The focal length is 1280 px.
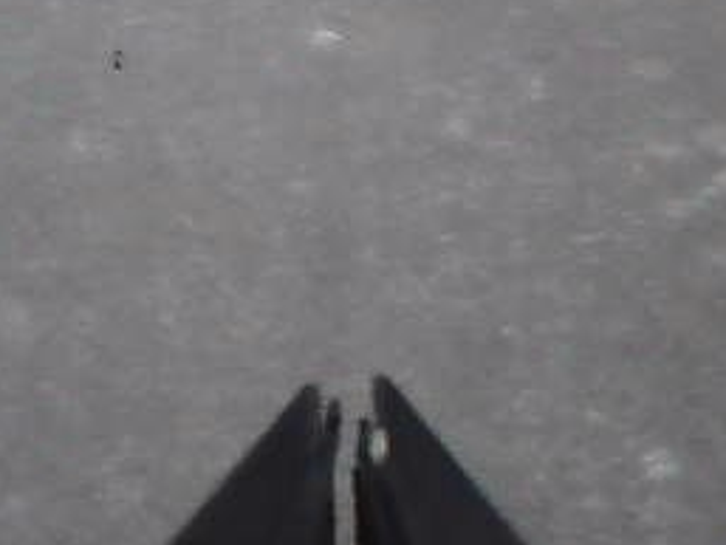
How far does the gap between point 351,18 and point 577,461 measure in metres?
0.247

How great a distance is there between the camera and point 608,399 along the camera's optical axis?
31.9 centimetres

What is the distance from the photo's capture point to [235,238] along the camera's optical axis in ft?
1.234

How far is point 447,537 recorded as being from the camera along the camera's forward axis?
0.319 feet

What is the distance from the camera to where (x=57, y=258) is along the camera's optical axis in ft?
1.211

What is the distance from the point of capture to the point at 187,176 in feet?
1.328

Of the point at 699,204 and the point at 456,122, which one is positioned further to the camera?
the point at 456,122

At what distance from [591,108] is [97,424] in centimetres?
20.9

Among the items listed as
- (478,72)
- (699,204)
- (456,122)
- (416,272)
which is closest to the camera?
(416,272)

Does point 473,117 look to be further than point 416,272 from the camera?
Yes

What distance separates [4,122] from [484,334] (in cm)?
19.2

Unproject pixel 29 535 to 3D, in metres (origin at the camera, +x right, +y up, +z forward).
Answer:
(-0.072, -0.056, 0.287)

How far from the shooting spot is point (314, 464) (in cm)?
10.9

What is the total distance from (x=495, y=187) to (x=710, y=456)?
121 millimetres

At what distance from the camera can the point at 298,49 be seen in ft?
1.562

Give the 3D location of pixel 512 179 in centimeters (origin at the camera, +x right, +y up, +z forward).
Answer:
(4.7, 2.9, 40.1)

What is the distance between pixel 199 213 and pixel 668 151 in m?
0.151

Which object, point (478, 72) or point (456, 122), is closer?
point (456, 122)

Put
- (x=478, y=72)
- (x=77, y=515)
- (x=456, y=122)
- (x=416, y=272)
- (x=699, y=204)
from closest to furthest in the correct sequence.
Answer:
1. (x=77, y=515)
2. (x=416, y=272)
3. (x=699, y=204)
4. (x=456, y=122)
5. (x=478, y=72)

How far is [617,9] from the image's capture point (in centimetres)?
50.0

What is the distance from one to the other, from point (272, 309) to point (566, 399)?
0.082 m

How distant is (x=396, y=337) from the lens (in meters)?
0.339

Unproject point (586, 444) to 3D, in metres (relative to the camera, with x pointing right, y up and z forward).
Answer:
(0.052, -0.040, 0.308)
